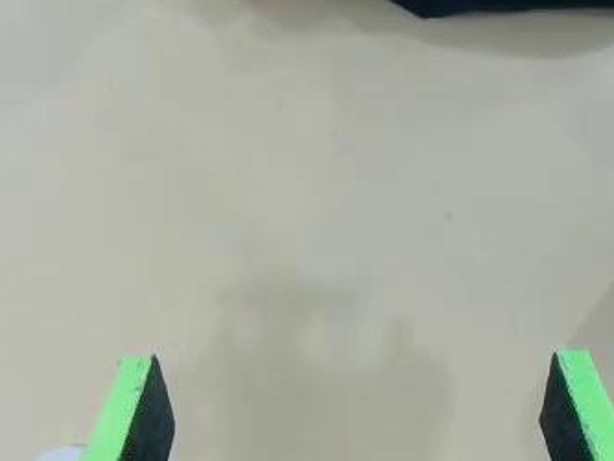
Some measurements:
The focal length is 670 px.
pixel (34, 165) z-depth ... 404 mm
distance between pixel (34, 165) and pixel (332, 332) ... 214 mm
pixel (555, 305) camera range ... 396 mm
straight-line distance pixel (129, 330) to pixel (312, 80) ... 190 mm
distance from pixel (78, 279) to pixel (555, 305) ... 294 mm
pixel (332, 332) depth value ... 392 mm
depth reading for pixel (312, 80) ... 416 mm
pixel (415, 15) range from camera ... 425 mm
